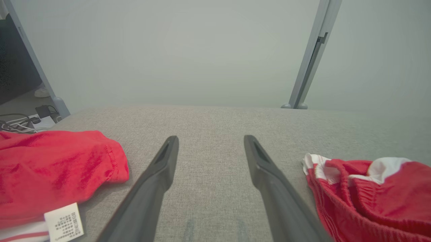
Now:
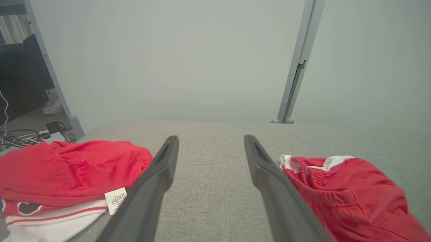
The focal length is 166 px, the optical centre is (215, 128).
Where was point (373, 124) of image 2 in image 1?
[396, 111]
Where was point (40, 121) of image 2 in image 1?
[31, 105]
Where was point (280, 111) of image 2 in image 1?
[292, 94]
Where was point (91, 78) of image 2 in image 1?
[73, 54]
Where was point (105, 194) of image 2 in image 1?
[46, 214]
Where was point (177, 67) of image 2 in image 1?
[171, 39]
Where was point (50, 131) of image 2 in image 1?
[40, 116]
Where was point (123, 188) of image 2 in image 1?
[74, 204]
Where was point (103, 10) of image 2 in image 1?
out of view
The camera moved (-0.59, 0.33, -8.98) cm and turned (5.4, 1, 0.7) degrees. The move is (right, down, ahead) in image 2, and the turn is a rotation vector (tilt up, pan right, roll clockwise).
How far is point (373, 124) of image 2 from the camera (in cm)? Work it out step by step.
Same point in image 1: (396, 111)
Lens distortion: too large to triangulate
Estimated depth ≈ 79.6 cm
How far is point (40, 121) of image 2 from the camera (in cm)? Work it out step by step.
Same point in image 1: (31, 105)
Lens distortion: too large to triangulate
Estimated depth ≈ 115.8 cm
